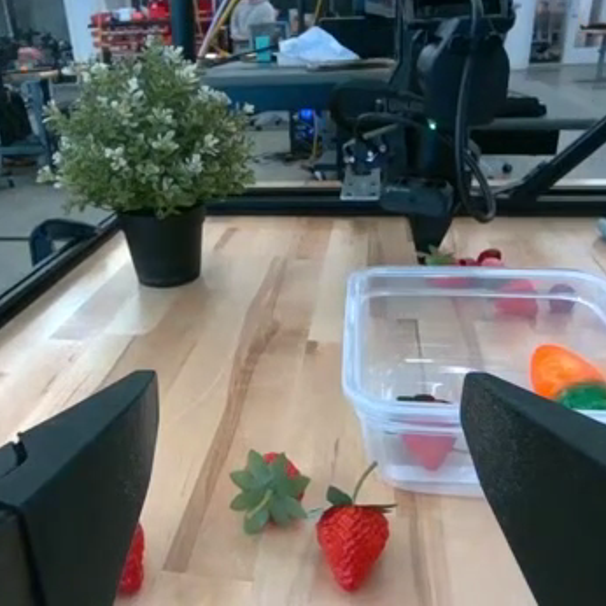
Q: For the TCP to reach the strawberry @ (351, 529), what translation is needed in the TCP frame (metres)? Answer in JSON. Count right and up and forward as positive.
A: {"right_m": 0.030, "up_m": -0.130, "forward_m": 0.107}
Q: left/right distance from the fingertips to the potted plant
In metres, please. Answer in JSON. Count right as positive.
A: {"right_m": -0.100}
